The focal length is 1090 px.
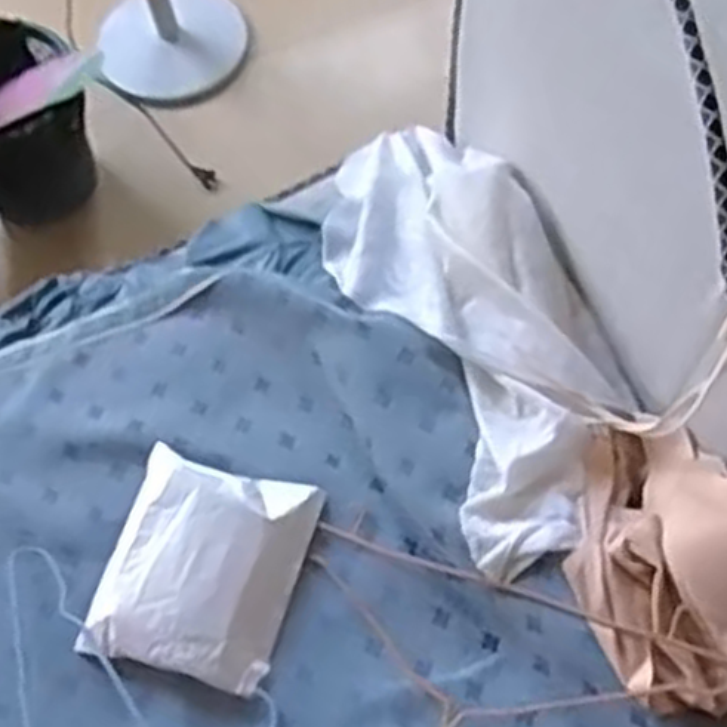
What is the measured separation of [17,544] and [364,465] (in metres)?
0.321

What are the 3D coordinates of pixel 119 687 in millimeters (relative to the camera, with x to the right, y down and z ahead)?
(-209, 279, 940)

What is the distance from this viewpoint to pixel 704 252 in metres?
0.851

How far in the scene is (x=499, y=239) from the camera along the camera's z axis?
42.02 inches

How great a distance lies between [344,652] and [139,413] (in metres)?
0.311

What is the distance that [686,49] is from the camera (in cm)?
83.2

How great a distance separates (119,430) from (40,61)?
88.3 centimetres

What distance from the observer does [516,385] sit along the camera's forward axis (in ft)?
3.304

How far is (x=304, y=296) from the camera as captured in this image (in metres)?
1.070

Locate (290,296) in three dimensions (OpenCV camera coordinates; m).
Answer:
(-0.069, -0.063, 1.074)

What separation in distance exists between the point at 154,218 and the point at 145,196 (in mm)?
39

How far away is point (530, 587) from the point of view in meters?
0.902

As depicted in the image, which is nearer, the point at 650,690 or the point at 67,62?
the point at 650,690

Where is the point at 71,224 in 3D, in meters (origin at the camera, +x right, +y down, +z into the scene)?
(-0.478, -0.227, 1.856)

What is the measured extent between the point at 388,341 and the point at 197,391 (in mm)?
198

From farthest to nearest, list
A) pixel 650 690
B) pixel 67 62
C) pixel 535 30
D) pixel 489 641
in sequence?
pixel 67 62 > pixel 535 30 > pixel 489 641 > pixel 650 690

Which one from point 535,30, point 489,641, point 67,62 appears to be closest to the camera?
point 489,641

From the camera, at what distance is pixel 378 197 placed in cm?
115.3

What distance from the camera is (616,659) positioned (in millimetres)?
849

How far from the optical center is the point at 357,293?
1.100 meters

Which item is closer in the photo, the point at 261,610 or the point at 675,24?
the point at 675,24

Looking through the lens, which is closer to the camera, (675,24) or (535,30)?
(675,24)

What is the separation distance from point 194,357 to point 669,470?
470mm
